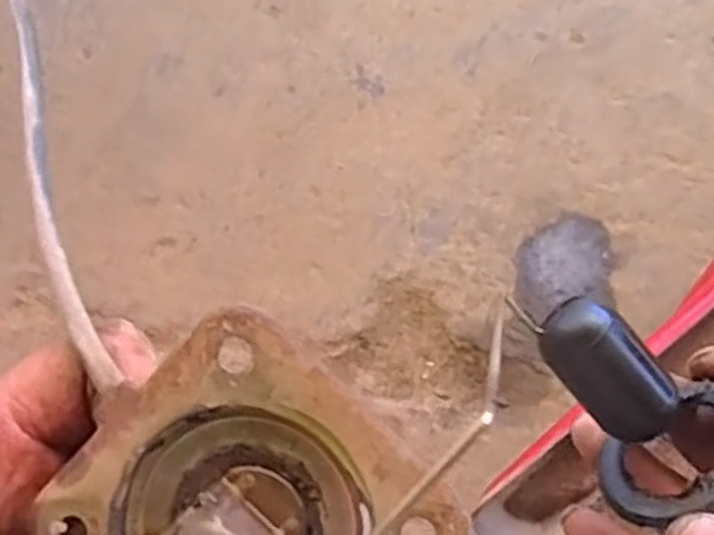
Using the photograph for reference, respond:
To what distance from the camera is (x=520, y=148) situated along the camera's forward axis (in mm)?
816

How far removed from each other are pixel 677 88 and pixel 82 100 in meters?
0.580

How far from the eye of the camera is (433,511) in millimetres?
187

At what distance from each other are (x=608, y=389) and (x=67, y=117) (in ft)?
2.285

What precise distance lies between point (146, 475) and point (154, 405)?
17mm

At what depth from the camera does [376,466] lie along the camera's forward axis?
0.190 meters

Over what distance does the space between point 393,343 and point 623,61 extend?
0.378 meters

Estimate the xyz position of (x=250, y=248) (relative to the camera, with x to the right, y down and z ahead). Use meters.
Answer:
(-0.095, -0.017, 0.783)

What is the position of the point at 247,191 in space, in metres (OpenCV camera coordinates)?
(-0.100, -0.070, 0.805)

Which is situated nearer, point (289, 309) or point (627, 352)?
point (627, 352)

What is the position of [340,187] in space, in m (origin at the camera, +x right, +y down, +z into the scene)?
(-0.015, -0.073, 0.800)

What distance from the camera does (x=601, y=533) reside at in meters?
0.298

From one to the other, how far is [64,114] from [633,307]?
55.5cm

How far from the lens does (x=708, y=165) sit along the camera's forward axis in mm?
808

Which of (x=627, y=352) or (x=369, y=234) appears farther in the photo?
(x=369, y=234)

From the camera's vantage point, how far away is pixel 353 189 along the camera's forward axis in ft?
2.620

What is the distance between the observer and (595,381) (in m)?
0.263

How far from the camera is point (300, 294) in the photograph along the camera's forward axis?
2.494ft

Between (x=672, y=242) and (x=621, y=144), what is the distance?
4.39 inches

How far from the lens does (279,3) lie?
2.970 feet
